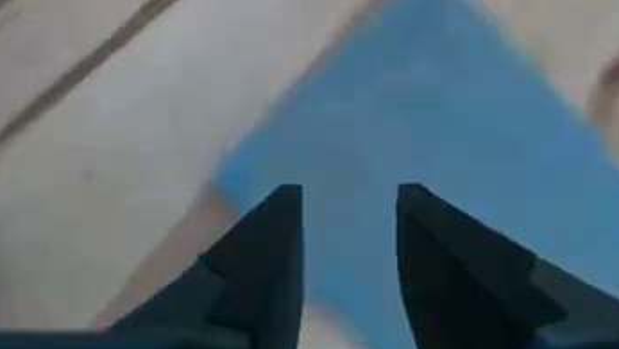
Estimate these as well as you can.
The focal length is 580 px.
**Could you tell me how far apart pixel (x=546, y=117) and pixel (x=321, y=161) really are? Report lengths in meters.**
0.082

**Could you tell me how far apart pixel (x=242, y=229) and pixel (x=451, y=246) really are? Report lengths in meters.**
0.030

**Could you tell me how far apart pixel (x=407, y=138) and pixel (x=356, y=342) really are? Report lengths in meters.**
0.065

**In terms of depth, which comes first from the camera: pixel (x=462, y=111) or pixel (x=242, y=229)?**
pixel (x=242, y=229)

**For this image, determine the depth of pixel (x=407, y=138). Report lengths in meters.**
0.188

